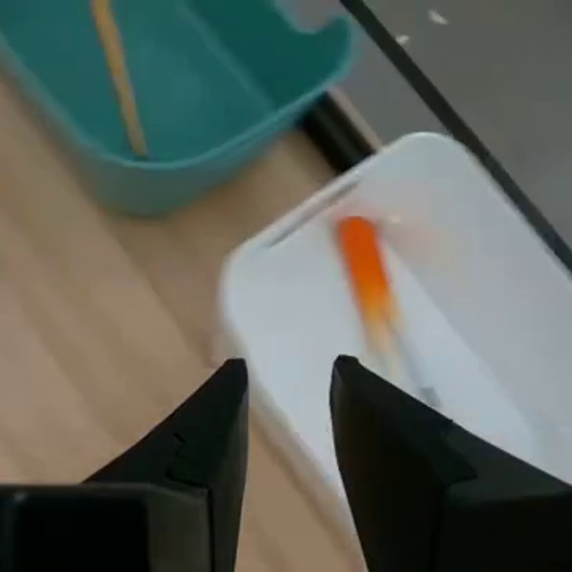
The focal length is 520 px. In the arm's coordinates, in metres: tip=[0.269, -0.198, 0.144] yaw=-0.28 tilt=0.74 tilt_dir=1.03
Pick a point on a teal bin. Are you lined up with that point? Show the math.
Teal bin: pixel (202, 96)
Where the gripper would land if it went straight down: (197, 431)
Gap right in the image ≈ -0.006 m
Gap up in the image ≈ 0.187 m
Image right, in the arm's axes = (cos(yaw), sin(yaw)) = (cos(-0.28), sin(-0.28)) = (0.961, -0.276)
Image up, in the arm's axes = (-sin(yaw), cos(yaw)) = (0.276, 0.961)
Move = gap right * image right + gap up * image up = -0.006 * (0.961, -0.276) + 0.187 * (0.276, 0.961) = (0.046, 0.181) m
Goal = tip + move = (0.269, -0.198) + (0.046, 0.181) = (0.315, -0.017) m
Distance to move = sqrt(0.046^2 + 0.181^2) = 0.187 m
Lined up (within 0.02 m)? 0.187 >= 0.02, so no
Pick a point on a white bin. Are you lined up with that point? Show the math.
White bin: pixel (488, 318)
Where the gripper would land if it went straight down: (197, 431)
Gap right in the image ≈ 0.144 m
Gap up in the image ≈ 0.056 m
Image right, in the arm's axes = (cos(yaw), sin(yaw)) = (cos(-0.28), sin(-0.28)) = (0.961, -0.276)
Image up, in the arm's axes = (-sin(yaw), cos(yaw)) = (0.276, 0.961)
Move = gap right * image right + gap up * image up = 0.144 * (0.961, -0.276) + 0.056 * (0.276, 0.961) = (0.154, 0.014) m
Goal = tip + move = (0.269, -0.198) + (0.154, 0.014) = (0.423, -0.184) m
Distance to move = sqrt(0.154^2 + 0.014^2) = 0.155 m
Lined up (within 0.02 m)? 0.155 >= 0.02, so no
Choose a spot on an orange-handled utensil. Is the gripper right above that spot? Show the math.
Orange-handled utensil: pixel (367, 285)
Where the gripper would land if it went straight down: (197, 431)
Gap right in the image ≈ 0.090 m
Gap up in the image ≈ 0.079 m
Image right, in the arm's axes = (cos(yaw), sin(yaw)) = (cos(-0.28), sin(-0.28)) = (0.961, -0.276)
Image up, in the arm's axes = (-sin(yaw), cos(yaw)) = (0.276, 0.961)
Move = gap right * image right + gap up * image up = 0.090 * (0.961, -0.276) + 0.079 * (0.276, 0.961) = (0.108, 0.051) m
Goal = tip + move = (0.269, -0.198) + (0.108, 0.051) = (0.377, -0.147) m
Distance to move = sqrt(0.108^2 + 0.051^2) = 0.119 m
Lined up (within 0.02 m)? 0.119 >= 0.02, so no
